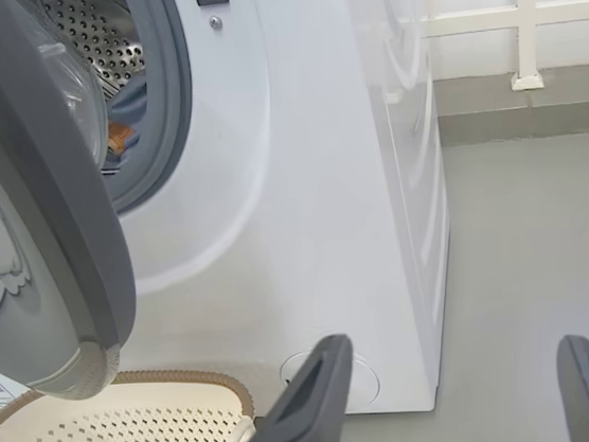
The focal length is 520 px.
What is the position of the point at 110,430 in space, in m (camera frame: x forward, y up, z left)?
(0.603, -0.225, 0.191)

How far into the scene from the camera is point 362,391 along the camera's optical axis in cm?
52.9

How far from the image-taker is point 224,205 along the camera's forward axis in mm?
466

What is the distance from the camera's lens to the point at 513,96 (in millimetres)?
1063

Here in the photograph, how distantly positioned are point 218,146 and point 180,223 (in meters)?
0.089

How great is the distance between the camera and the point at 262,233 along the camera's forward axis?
452 mm

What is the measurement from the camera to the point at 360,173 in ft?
1.293

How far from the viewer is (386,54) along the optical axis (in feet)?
1.383

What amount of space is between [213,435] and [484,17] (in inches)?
35.16

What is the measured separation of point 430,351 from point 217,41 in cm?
34.7

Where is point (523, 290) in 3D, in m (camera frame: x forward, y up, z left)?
(0.671, -0.096, -0.312)

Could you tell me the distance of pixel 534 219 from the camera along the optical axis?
80.2 centimetres

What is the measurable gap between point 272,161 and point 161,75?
95mm

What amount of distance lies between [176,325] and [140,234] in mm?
97

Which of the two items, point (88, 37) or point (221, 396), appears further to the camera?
point (88, 37)

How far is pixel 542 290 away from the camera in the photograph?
0.659 m

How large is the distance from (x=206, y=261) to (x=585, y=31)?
102.5 centimetres

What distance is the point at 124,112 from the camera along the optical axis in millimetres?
590

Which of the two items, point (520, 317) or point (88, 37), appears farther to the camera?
point (88, 37)

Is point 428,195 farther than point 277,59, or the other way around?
point 428,195

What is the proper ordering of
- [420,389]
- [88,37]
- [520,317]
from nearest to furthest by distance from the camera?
[420,389] < [520,317] < [88,37]

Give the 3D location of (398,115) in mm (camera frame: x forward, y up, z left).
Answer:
(450, 91, -89)

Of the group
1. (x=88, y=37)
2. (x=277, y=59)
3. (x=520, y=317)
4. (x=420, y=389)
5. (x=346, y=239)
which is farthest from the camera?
(x=88, y=37)
